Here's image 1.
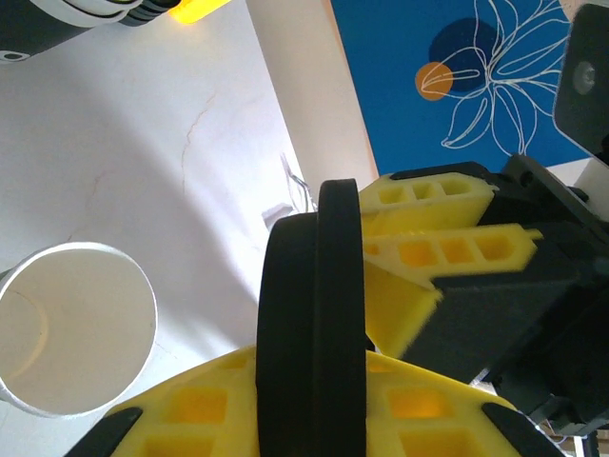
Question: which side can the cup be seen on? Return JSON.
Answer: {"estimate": "left"}

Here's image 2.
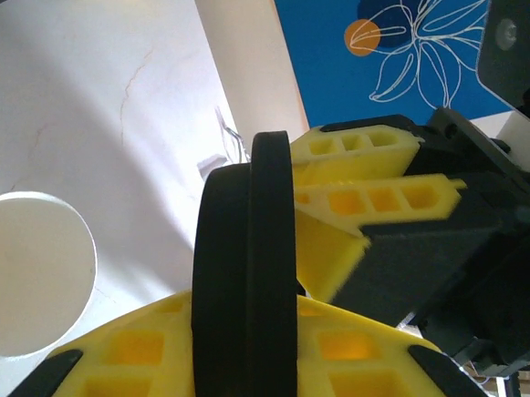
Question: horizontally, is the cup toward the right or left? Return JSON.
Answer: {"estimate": "left"}

